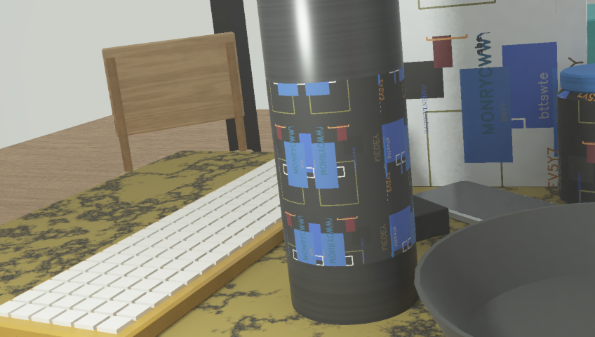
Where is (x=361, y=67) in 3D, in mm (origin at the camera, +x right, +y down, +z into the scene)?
(37, -59, 435)

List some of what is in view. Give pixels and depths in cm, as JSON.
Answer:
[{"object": "keyboard", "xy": [156, 267], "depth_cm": 56.3}]

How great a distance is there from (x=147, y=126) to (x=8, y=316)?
1.903 metres

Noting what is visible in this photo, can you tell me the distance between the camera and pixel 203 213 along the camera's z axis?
0.683 m

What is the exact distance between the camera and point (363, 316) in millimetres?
471

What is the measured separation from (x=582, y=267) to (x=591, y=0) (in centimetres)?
456.8

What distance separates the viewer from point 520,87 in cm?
69.1

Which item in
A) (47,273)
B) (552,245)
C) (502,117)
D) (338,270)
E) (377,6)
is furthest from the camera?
(502,117)

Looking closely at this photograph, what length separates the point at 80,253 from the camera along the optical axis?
2.174 ft

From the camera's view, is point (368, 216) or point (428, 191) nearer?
point (368, 216)

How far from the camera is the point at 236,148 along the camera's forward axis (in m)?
3.455

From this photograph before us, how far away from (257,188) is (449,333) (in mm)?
399

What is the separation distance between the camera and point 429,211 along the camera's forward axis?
1.982ft

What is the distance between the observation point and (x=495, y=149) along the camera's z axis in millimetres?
715

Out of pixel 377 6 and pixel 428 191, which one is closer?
pixel 377 6

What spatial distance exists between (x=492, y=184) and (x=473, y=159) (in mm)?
30

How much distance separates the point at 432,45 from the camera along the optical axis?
2.329 ft

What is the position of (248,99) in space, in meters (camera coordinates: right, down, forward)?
(-0.224, -0.318, 3.434)
